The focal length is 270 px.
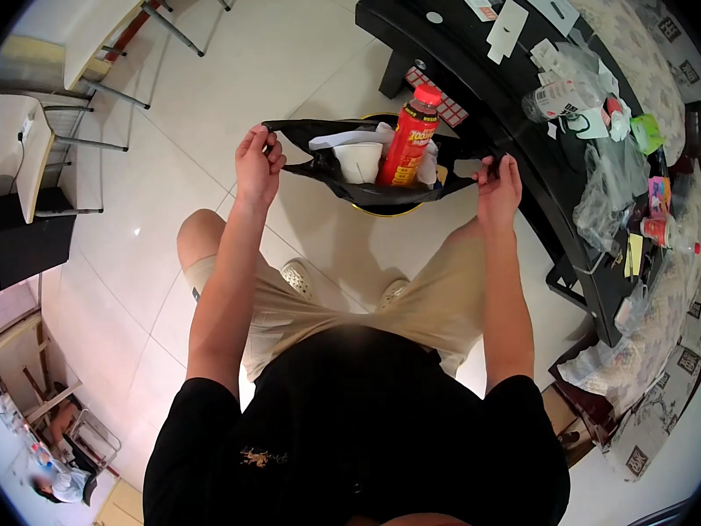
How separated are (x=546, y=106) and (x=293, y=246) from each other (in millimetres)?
811

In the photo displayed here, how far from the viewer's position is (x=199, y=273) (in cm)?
45.1

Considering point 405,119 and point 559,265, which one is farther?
point 559,265

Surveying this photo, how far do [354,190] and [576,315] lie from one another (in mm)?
1316

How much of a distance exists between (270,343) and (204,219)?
281 millimetres

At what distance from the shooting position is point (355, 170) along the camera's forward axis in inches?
18.11

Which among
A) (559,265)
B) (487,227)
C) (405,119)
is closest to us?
(405,119)

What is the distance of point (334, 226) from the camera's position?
86.1 centimetres

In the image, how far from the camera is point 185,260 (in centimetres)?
45.5

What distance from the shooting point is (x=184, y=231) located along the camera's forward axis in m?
0.46

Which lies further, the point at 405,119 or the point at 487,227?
the point at 487,227

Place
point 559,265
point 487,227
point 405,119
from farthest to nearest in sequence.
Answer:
point 559,265 → point 487,227 → point 405,119

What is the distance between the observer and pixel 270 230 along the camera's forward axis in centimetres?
87.8

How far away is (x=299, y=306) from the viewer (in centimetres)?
52.6

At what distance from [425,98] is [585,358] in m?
1.26

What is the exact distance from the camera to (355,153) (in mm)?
449

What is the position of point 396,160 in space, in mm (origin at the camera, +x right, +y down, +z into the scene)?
(78, -176, 431)

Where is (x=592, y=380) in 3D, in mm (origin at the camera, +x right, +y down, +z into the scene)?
(1073, 503, 722)

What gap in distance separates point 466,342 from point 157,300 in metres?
1.18

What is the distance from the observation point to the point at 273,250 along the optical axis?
2.924 feet

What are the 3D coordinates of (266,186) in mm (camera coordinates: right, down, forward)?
(-126, -115, 378)

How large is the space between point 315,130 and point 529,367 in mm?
547
